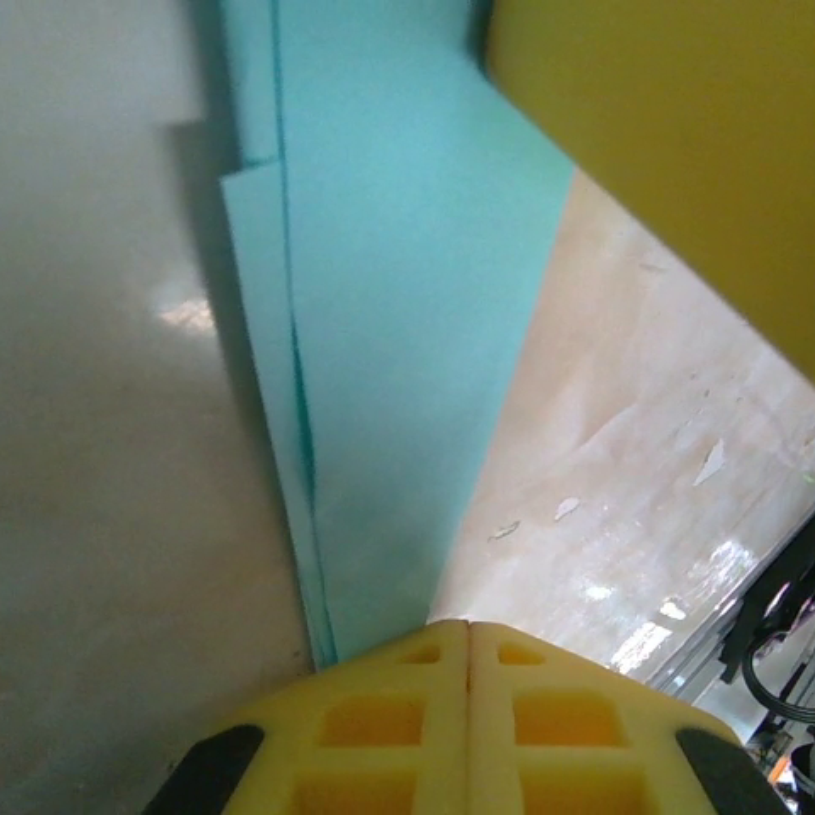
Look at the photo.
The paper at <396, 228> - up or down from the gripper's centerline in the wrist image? up
